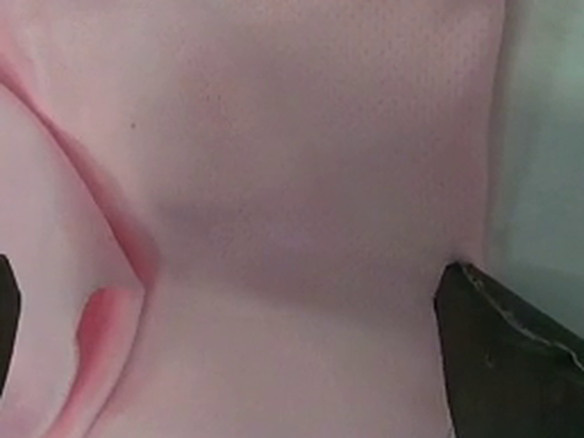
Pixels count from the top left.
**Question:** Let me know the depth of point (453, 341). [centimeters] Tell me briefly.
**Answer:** Around 14.4 cm.

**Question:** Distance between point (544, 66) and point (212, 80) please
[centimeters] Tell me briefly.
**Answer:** They're about 5.7 cm apart.

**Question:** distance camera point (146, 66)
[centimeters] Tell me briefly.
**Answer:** Roughly 16.4 cm.

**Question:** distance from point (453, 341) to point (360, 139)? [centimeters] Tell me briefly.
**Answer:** 3.6 cm or so.

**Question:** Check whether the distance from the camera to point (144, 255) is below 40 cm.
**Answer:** Yes.

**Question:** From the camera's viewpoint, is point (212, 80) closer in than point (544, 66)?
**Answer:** No.

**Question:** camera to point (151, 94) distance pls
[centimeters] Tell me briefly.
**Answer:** 16.5 cm from the camera.

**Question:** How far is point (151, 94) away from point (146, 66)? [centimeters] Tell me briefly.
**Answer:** Best guess: 0.5 cm.

